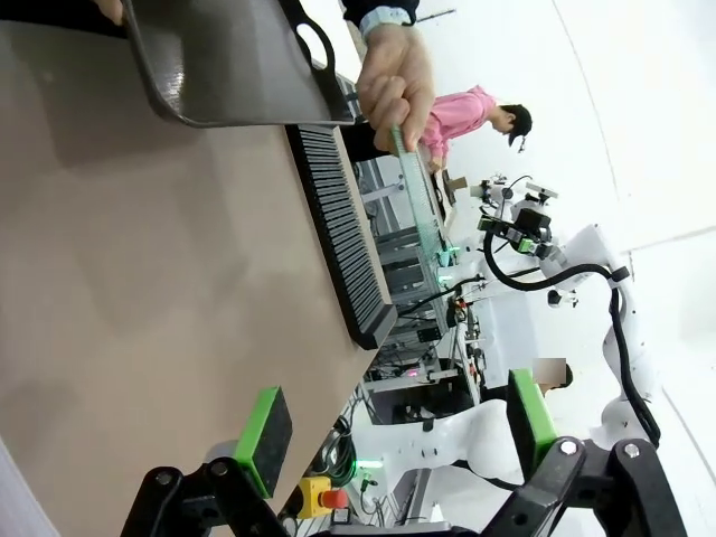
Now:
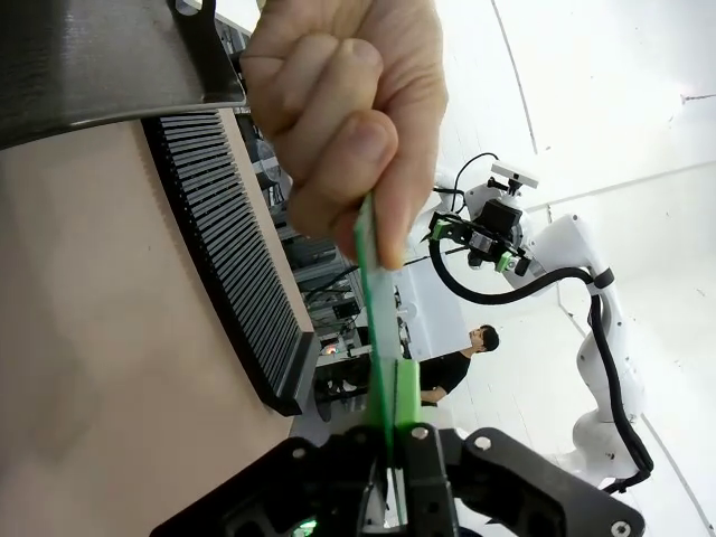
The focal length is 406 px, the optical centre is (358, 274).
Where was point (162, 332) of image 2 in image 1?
[295, 262]
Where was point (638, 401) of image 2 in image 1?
[653, 382]
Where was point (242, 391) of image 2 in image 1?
[337, 322]
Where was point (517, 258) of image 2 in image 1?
[537, 244]
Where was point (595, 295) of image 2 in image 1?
[614, 289]
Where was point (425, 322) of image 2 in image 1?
[501, 349]
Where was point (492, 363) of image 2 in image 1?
[568, 406]
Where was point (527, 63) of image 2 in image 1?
[608, 110]
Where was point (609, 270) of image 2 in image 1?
[624, 267]
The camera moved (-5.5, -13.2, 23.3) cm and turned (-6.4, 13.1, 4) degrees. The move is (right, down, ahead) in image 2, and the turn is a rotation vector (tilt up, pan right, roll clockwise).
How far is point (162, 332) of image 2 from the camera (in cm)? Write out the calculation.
In image 1: (295, 262)
Lens distortion: too large to triangulate
Depth by eye ~ 35.7 cm
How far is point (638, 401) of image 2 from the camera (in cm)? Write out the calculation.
In image 1: (653, 382)
Lens distortion: too large to triangulate
Depth by eye ~ 61.2 cm
